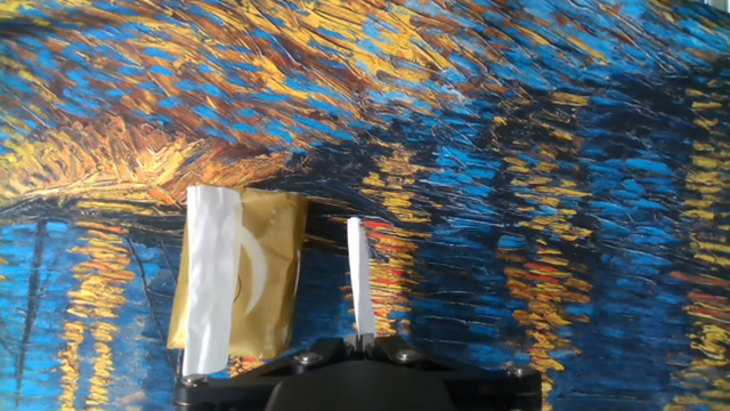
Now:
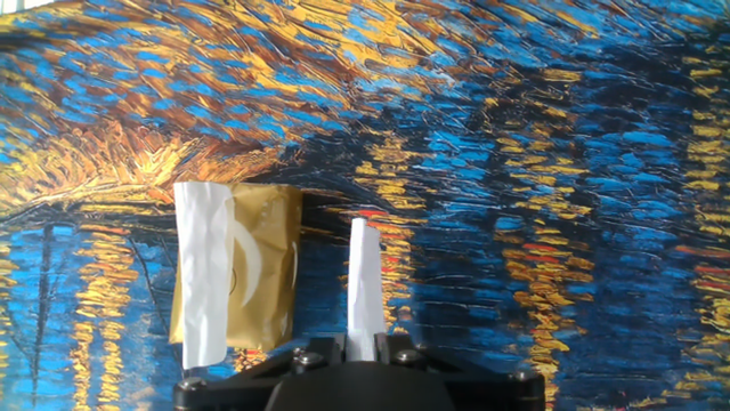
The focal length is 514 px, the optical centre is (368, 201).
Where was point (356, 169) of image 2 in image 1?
[363, 180]
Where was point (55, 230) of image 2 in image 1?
[49, 225]
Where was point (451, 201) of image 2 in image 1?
[455, 217]
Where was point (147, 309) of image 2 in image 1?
[142, 312]
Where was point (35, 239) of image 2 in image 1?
[27, 233]
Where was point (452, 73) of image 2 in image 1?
[462, 90]
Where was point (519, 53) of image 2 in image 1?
[529, 74]
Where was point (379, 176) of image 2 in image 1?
[385, 188]
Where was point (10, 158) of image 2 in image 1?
[5, 148]
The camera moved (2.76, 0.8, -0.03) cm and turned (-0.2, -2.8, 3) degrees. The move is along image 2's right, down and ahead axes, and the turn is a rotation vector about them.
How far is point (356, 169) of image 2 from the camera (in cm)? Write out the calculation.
Match in image 1: (363, 180)
Lens distortion: small
Without the rotation = (363, 180) rotated by (0.2, 2.8, -3) degrees = (387, 178)
Parallax in x = 387 - 356 = 31 px
Pixels from centre = 387 - 368 = 19 px
Depth = (focal length * move right - pixels from centre * move ahead) / parallax = (514 * 2.76 - 19 * (-0.03)) / 31 = (1418.64 - (-0.57)) / 31 = 1419.21 / 31 = 45.8 cm
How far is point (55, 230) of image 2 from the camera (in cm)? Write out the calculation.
Match in image 1: (49, 225)
Lens distortion: small
Without the rotation = (49, 225) rotated by (0.2, 2.8, -3) degrees = (84, 238)
Parallax in x = 84 - 55 = 29 px
Pixels from centre = 84 - 368 = -284 px
Depth = (focal length * move right - pixels from centre * move ahead) / parallax = (514 * 2.76 - (-284) * (-0.03)) / 29 = (1418.64 - 8.52) / 29 = 1410.12 / 29 = 48.6 cm
